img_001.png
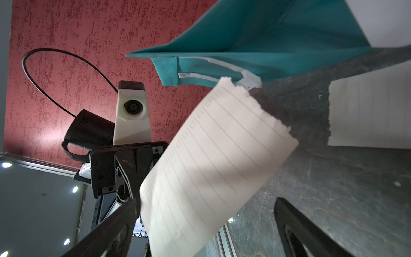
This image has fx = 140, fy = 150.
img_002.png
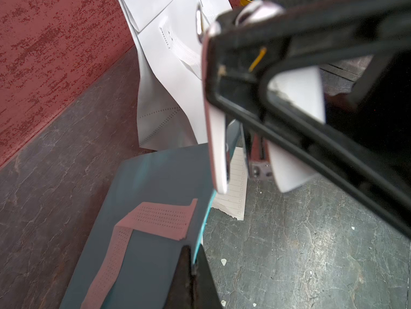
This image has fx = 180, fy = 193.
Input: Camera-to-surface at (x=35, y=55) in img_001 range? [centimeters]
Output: 62.3 cm
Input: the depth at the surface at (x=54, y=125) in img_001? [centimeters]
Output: 69.1 cm
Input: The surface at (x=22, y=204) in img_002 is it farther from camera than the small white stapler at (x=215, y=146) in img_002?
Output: Yep
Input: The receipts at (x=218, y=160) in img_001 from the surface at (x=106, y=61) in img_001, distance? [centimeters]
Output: 79.0 cm
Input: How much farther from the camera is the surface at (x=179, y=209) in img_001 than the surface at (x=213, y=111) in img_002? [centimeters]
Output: 5.1 cm
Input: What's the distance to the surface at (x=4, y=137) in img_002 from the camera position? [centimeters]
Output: 35.9 cm
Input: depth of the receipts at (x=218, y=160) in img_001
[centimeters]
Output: 9.5 cm
